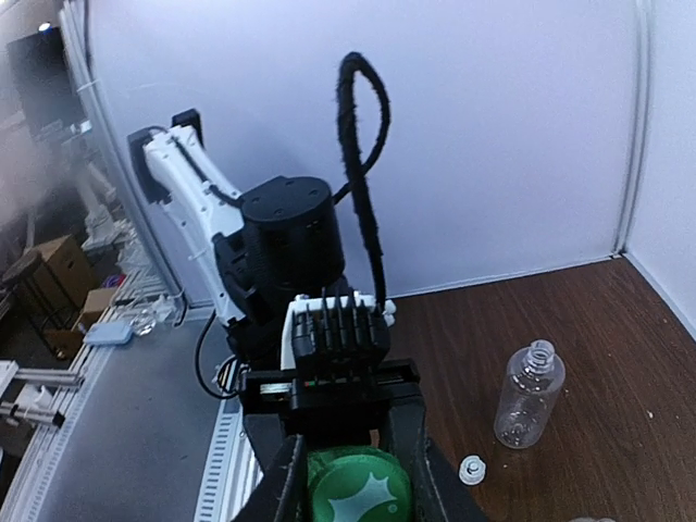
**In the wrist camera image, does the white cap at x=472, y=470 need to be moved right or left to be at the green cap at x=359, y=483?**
Left.

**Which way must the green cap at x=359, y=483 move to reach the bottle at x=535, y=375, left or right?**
Right.

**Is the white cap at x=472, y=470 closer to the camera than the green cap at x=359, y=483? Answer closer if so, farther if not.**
Farther.

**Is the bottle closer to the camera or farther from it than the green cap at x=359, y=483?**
Farther.

